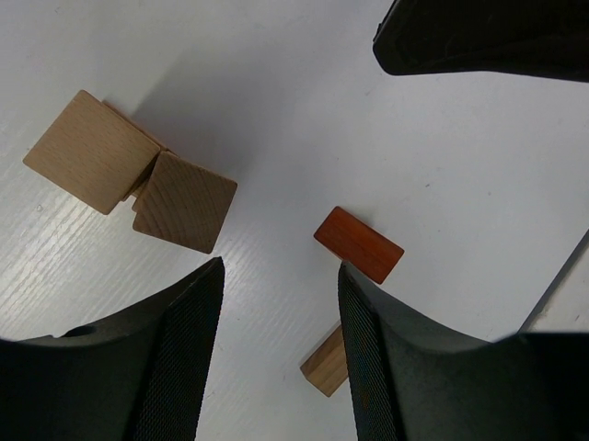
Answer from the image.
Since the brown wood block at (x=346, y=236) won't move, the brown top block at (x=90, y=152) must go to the right in the image to meet it.
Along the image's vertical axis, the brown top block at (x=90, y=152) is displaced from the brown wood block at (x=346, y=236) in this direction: up.
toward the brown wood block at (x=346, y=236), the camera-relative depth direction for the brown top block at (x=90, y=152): farther
